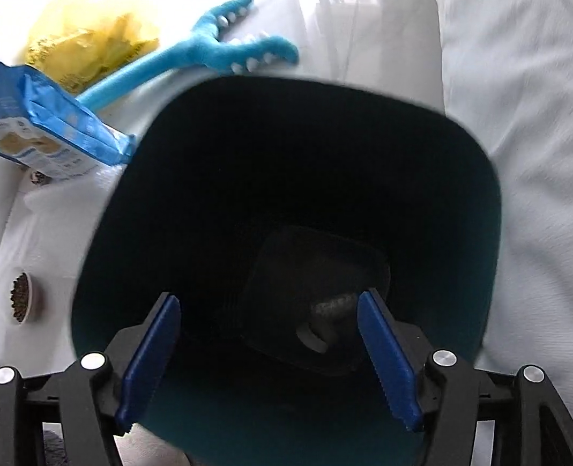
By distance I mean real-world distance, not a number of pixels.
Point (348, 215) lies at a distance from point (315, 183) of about 68 millimeters.
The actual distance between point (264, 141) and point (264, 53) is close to 365 millimeters.
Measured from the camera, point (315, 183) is 302 millimeters away.
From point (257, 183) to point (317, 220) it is 110 millimeters.
